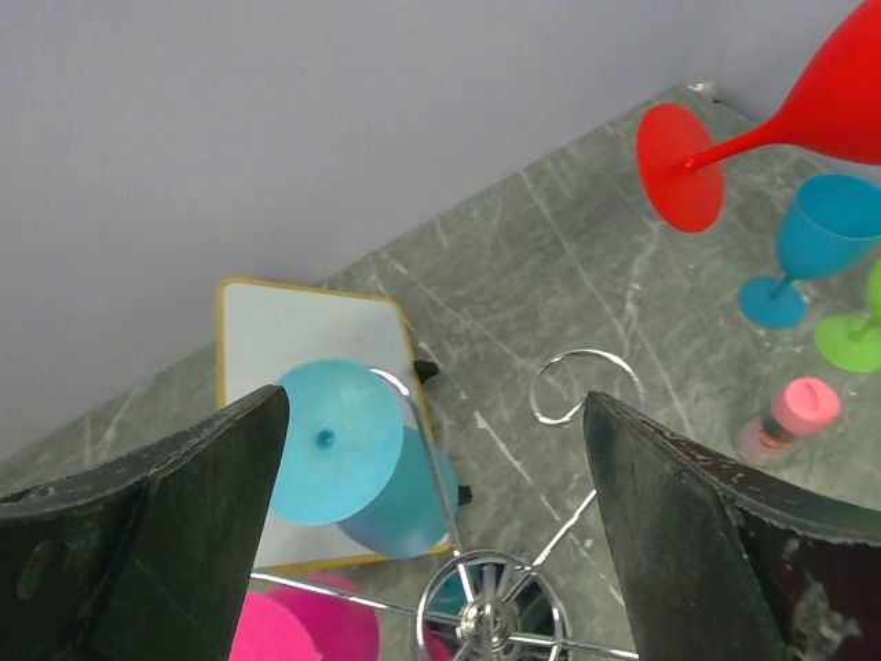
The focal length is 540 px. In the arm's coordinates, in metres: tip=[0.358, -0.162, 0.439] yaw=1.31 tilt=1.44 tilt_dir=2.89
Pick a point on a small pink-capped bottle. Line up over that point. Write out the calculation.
Small pink-capped bottle: pixel (805, 405)
Where the gripper would land: (483, 596)
Offset right in the image: about 0.274 m
Offset up in the image: about 0.125 m
Image right, in the arm's axes = (cos(yaw), sin(yaw)) = (cos(1.31), sin(1.31)) = (0.258, 0.966)
Image up, in the arm's axes = (-sin(yaw), cos(yaw)) = (-0.966, 0.258)
Move = offset right * image right + offset up * image up = 0.274 * (0.258, 0.966) + 0.125 * (-0.966, 0.258) = (-0.050, 0.297) m
New position = tip + move = (0.358, -0.162) + (-0.050, 0.297) = (0.308, 0.135) m
Distance to move = sqrt((-0.050)^2 + 0.297^2) = 0.301 m
Lined up already (within 0.02 m)? 0.301 >= 0.02, so no
